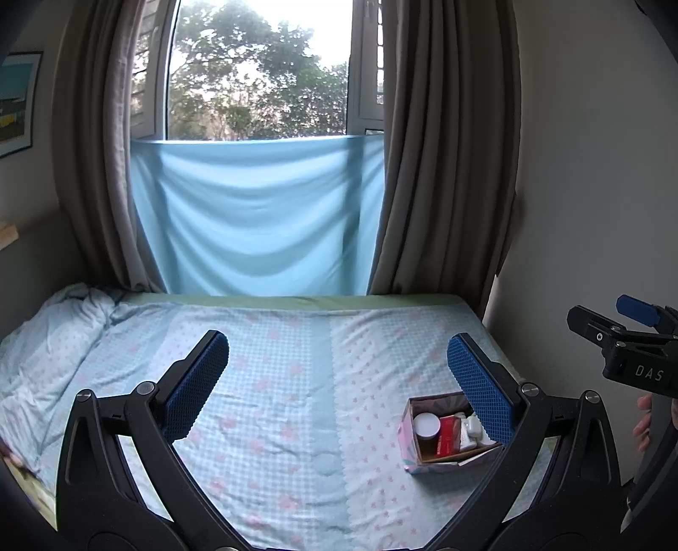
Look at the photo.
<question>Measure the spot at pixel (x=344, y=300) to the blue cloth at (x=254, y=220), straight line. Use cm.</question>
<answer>52.5 cm.</answer>
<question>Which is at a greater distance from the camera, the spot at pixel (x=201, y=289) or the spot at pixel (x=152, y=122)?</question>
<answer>The spot at pixel (x=201, y=289).</answer>
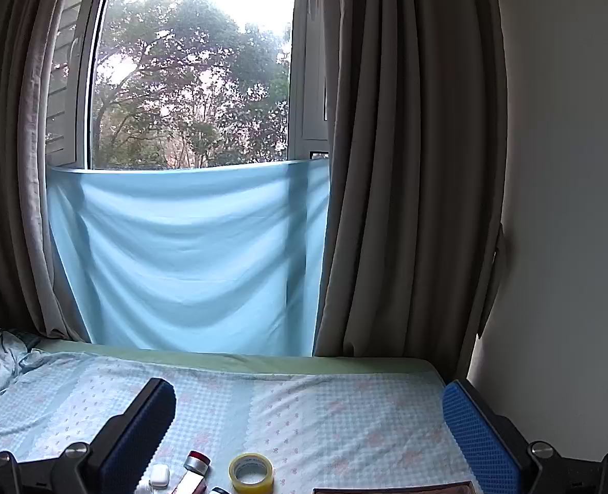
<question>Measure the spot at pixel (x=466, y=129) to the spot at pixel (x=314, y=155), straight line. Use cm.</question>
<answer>52.1 cm.</answer>
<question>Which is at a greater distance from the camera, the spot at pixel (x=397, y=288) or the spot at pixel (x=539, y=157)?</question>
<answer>The spot at pixel (x=397, y=288).</answer>
